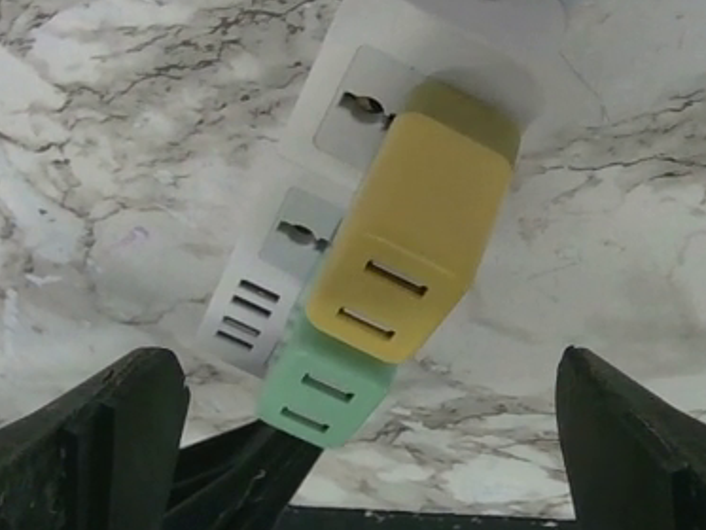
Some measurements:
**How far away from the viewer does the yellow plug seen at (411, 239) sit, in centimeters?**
15.0 centimeters

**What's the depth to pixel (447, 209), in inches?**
6.0 inches

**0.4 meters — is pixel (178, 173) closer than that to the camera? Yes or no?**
yes

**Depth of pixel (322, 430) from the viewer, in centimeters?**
20.9 centimeters

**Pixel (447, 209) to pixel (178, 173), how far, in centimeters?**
13.7 centimeters

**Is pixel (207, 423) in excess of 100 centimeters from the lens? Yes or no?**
no

